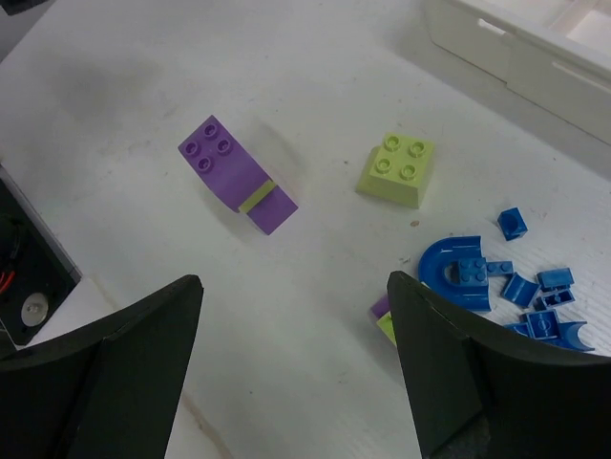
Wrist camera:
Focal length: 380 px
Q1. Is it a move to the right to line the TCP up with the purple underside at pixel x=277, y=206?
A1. No.

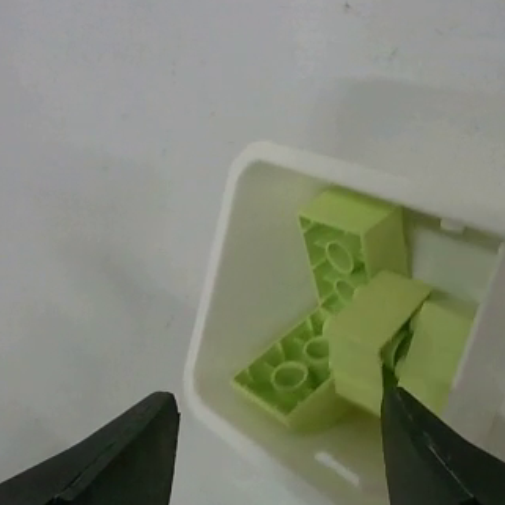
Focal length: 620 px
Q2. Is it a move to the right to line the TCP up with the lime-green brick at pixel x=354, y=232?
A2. Yes.

